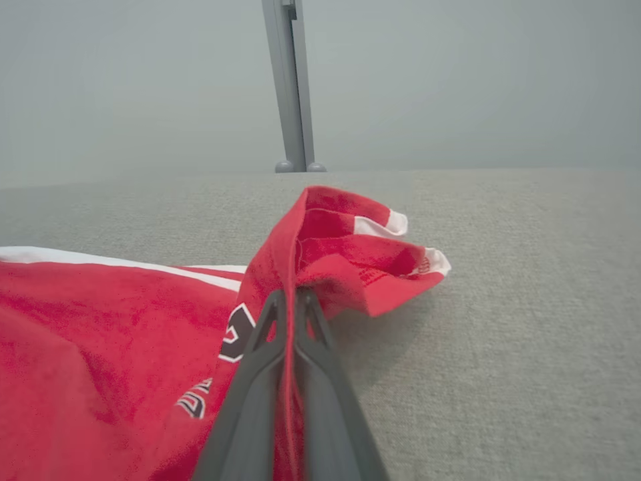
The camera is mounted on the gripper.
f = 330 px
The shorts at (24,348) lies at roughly 6.1 inches from the camera.
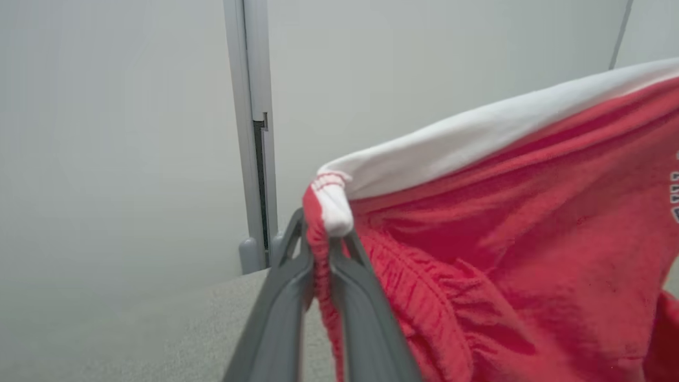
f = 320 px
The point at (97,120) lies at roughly 18.4 inches from the camera.
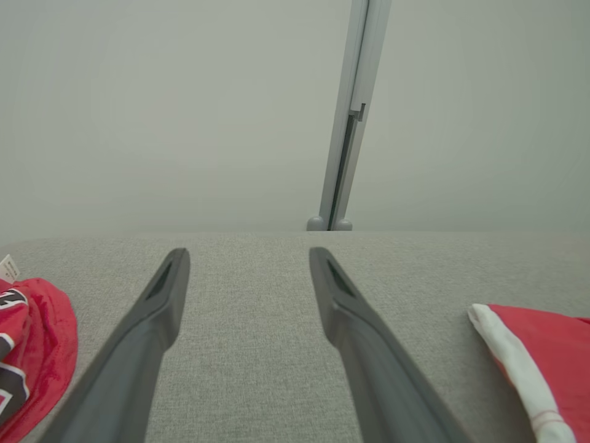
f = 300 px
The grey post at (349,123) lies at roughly 26.5 inches from the camera.
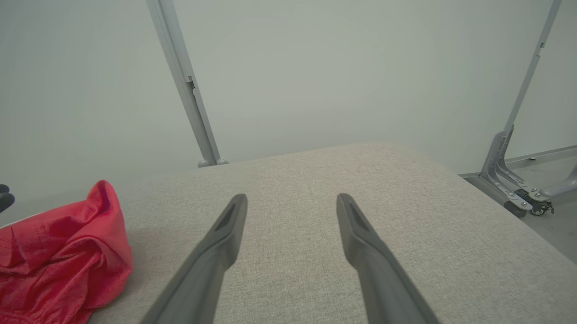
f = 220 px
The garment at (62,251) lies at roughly 6.9 inches from the camera.
